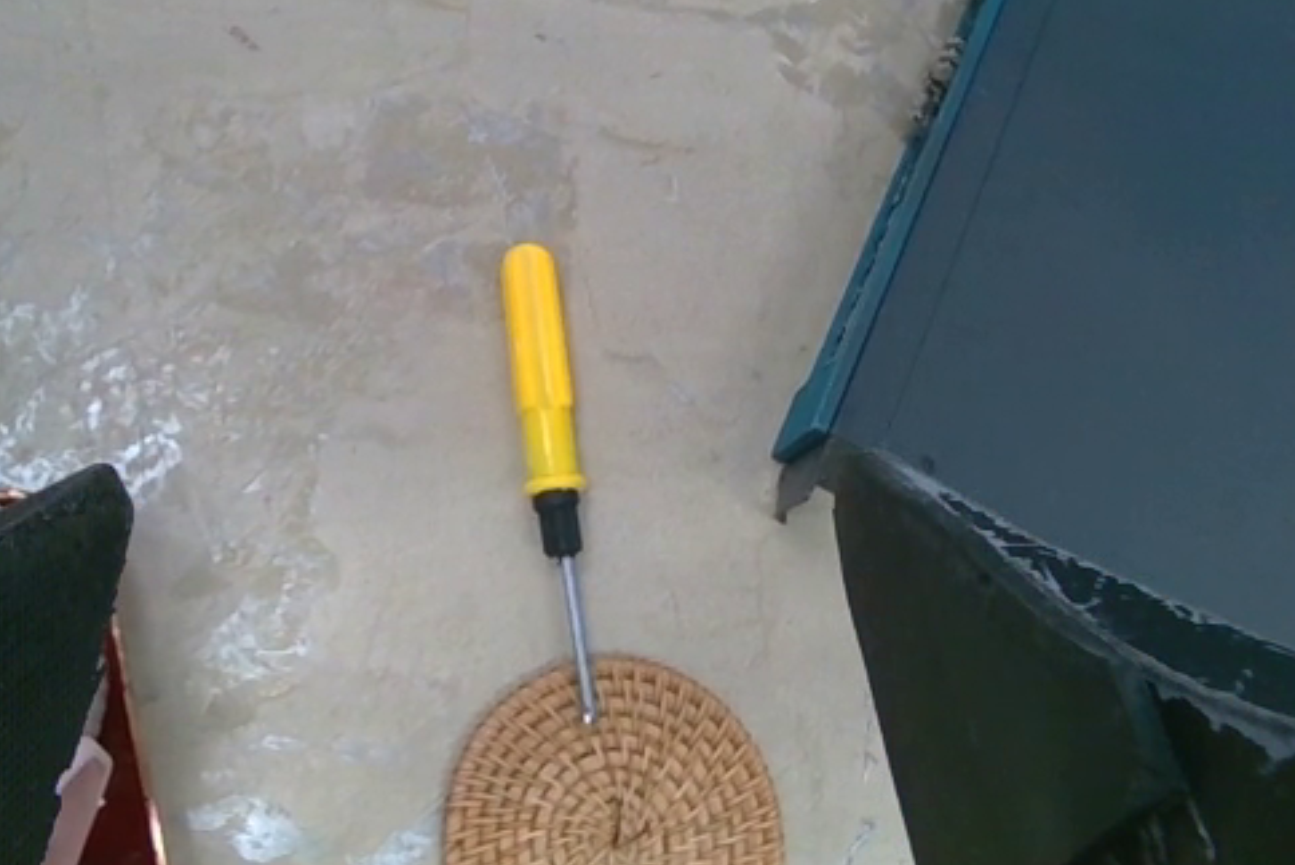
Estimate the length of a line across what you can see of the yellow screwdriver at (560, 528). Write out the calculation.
Physical size ≈ 14.6 cm
Opposite edges: (526, 244), (584, 722)
Size in the image = √((584 − 526)² + (722 − 244)²) = 482 px
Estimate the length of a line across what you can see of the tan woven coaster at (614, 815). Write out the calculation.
Physical size ≈ 9.2 cm
Opposite edges: (453, 785), (771, 785)
Size in the image = 771 − 453 = 318 px
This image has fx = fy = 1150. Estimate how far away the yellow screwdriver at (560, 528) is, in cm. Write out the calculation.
Depth = focal length × physical size ÷ size in the image = 1150 × 14.6 ÷ 482 = 34.8 cm
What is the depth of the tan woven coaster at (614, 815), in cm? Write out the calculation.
Depth = focal length × physical size ÷ size in the image = 1150 × 9.2 ÷ 318 = 33.3 cm
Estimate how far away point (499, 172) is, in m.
0.395
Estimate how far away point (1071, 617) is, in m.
0.091
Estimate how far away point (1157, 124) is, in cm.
38.6
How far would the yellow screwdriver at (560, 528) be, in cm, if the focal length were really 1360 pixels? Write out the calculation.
Depth = focal length × physical size ÷ size in the image = 1360 × 14.6 ÷ 482 = 41.2 cm
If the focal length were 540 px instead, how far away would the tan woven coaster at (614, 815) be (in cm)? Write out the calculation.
Depth = focal length × physical size ÷ size in the image = 540 × 9.2 ÷ 318 = 15.6 cm
